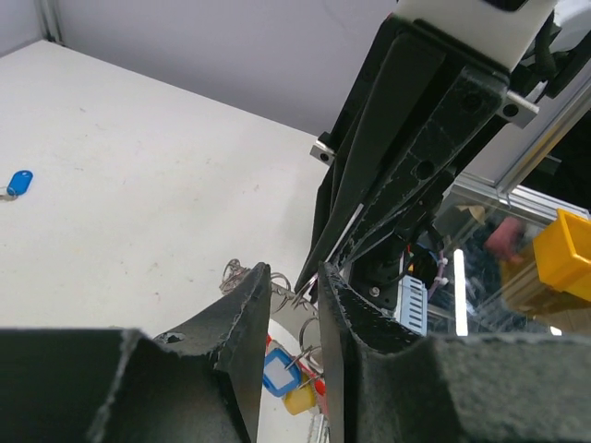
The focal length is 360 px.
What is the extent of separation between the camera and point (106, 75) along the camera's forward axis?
27.41 inches

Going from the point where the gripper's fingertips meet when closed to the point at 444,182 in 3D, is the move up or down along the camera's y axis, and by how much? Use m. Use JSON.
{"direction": "up", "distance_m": 0.041}

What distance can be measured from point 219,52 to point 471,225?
0.589 meters

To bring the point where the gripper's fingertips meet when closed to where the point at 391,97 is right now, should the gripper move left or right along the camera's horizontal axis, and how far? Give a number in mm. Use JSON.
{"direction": "right", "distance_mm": 42}

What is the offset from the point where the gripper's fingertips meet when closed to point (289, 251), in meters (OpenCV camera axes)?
(-0.009, 0.020, 0.369)

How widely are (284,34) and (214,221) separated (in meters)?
0.388

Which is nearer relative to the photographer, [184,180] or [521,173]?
[184,180]

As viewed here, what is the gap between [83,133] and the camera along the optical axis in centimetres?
57.7

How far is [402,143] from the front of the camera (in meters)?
0.164

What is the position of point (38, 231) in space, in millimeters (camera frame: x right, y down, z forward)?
(-320, 8, 446)

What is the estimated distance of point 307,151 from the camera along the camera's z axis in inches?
26.96

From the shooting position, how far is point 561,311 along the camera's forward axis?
0.570m

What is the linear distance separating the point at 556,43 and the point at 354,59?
0.367 m

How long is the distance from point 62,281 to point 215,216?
0.206m

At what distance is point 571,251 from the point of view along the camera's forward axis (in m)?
0.548

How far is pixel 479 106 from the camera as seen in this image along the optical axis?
147 mm

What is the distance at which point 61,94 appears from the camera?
0.627 m

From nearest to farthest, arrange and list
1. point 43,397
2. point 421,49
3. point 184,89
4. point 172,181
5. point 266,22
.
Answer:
point 43,397, point 421,49, point 172,181, point 266,22, point 184,89

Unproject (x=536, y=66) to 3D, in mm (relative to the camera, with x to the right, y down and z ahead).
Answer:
(169, -111, 251)

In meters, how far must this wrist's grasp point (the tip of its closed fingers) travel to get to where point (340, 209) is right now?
0.038

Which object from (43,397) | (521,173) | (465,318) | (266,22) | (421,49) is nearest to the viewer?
(43,397)

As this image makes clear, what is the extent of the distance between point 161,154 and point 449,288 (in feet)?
1.639

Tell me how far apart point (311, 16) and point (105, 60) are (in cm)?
47.2

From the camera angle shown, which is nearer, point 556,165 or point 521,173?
point 521,173

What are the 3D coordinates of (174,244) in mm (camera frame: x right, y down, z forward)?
(-162, 25, 480)

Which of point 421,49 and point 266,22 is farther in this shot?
point 266,22

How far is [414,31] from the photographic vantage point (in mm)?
149
